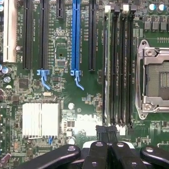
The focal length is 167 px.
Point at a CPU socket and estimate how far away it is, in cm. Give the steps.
Pixel: (166, 77)
Edge pixels: (166, 112), (167, 47)
Size in the image = √((167 − 166)² + (112 − 47)²) = 65 px
Real size ≈ 8.3 cm
Distance = focal length × real size / size in the image = 167 × 8.3 / 65 = 21.3 cm
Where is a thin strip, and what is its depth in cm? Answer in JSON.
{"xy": [105, 63], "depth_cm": 21.4}
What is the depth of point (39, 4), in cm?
20.6
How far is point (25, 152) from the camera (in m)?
0.21
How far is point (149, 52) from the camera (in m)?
0.21
